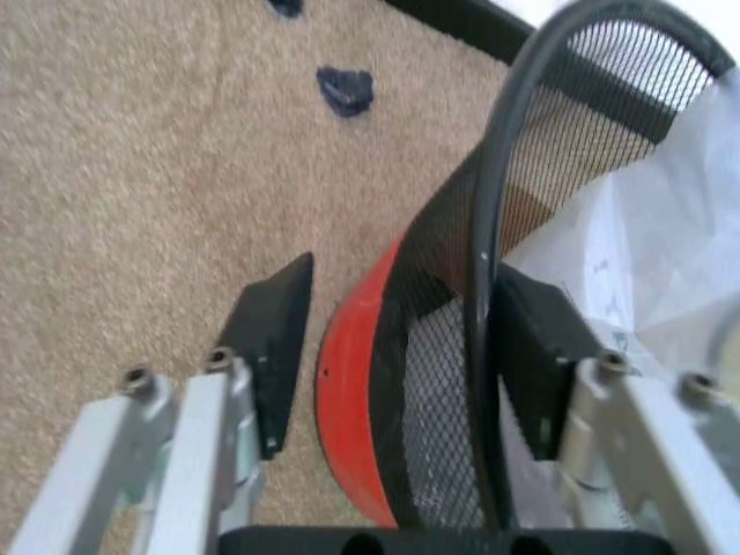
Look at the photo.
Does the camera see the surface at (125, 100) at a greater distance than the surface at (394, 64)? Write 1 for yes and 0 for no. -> 0
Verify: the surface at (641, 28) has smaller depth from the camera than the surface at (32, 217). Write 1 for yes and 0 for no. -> 1
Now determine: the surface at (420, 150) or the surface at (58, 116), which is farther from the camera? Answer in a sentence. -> From the camera's viewpoint, the farther of the surface at (420, 150) and the surface at (58, 116) is the surface at (420, 150).
